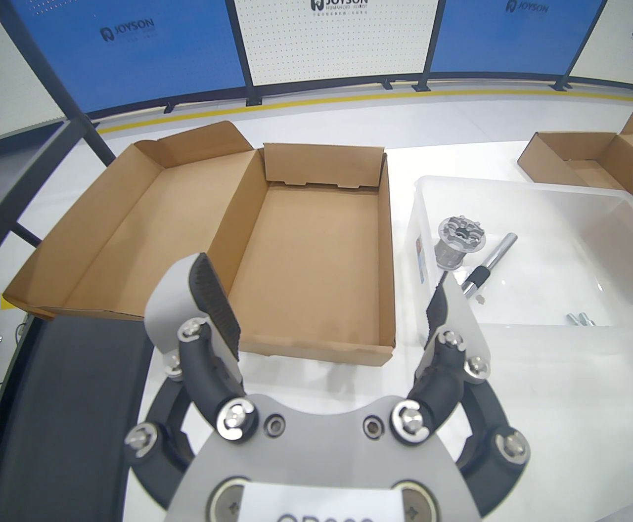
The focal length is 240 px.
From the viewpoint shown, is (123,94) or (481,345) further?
(123,94)

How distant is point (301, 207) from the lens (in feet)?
1.34

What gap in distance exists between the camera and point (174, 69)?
4.563ft

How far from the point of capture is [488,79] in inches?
70.77

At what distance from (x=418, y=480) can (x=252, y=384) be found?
24.6 centimetres

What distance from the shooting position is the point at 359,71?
1.59m

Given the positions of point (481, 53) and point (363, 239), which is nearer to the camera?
point (363, 239)

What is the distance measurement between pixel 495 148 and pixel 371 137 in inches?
41.74

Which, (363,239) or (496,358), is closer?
(496,358)

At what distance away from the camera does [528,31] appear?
1.47 metres

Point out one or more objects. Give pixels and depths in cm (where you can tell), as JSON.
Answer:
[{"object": "toothed metal hub", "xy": [460, 242], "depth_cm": 29.1}, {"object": "black band", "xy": [482, 276]}, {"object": "clear plastic tray", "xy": [544, 198]}]

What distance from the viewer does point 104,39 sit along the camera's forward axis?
1175mm

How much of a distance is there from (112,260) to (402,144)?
1.47 metres

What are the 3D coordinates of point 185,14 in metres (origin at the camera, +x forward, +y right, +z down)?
(1.180, -0.695, -1.371)

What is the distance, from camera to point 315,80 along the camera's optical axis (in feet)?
5.22

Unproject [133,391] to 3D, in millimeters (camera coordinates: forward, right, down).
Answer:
(267, -211, 150)

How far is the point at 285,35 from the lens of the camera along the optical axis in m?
1.35

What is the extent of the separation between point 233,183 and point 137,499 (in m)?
0.39
